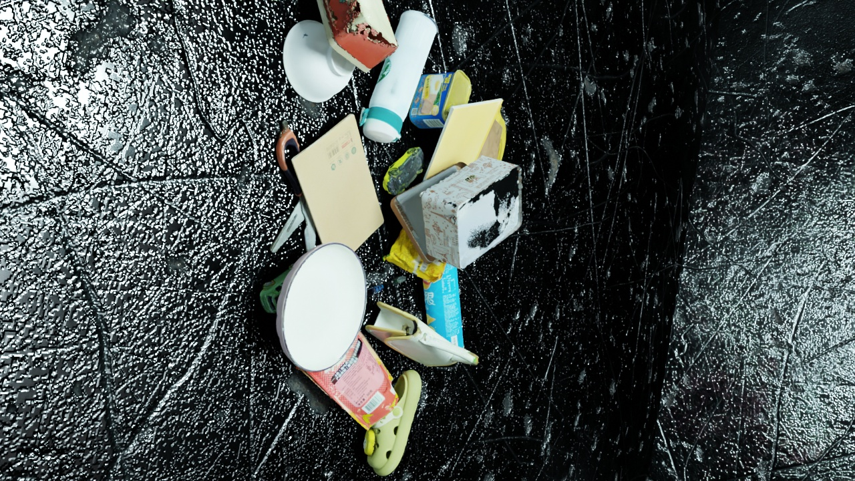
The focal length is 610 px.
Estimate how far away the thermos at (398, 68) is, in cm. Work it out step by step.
Opposite edges: (421, 11), (375, 142)
Physical span across the line of sight ≈ 23.0 cm
Span in the image = √((421 - 375)² + (142 - 11)²) = 139 px
Depth = focal length · physical span / span in the image = 610 · 23.0 / 139 = 100.9 cm
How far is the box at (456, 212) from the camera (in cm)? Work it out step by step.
Opposite edges: (405, 232), (520, 169)
Physical span across the line of sight ≈ 22.7 cm
Span in the image = √((520 - 405)² + (232 - 169)²) = 131 px
Depth = focal length · physical span / span in the image = 610 · 22.7 / 131 = 105.7 cm
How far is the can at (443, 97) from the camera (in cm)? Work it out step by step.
Opposite edges: (413, 99), (469, 99)
Physical span across the line of sight ≈ 10.1 cm
Span in the image = 469 - 413 = 56 px
Depth = focal length · physical span / span in the image = 610 · 10.1 / 56 = 110.0 cm
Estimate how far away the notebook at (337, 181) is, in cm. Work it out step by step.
Opposite edges: (322, 135), (356, 250)
Physical span across the line of sight ≈ 18.8 cm
Span in the image = √((356 - 322)² + (250 - 135)²) = 120 px
Depth = focal length · physical span / span in the image = 610 · 18.8 / 120 = 95.6 cm
